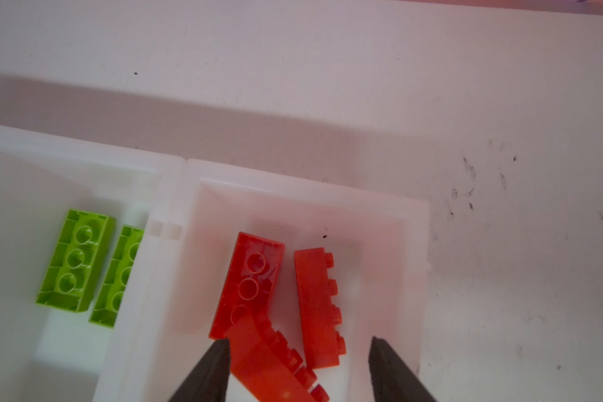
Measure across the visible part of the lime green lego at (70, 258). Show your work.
True size ≈ 3.5 cm
Opposite edges: (53, 253), (100, 268)
Apparent size = sqrt((100 - 53)^2 + (268 - 253)^2) = 49 px
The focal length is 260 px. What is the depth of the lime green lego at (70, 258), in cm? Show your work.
Distance from the camera = focal length * true size / apparent size = 260 * 3.5 / 49 = 18.6 cm
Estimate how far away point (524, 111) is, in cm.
22.1
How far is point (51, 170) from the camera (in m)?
0.157
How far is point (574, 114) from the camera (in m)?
0.219
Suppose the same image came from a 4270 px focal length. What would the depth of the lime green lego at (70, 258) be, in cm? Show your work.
Distance from the camera = focal length * true size / apparent size = 4270 * 3.5 / 49 = 305.0 cm
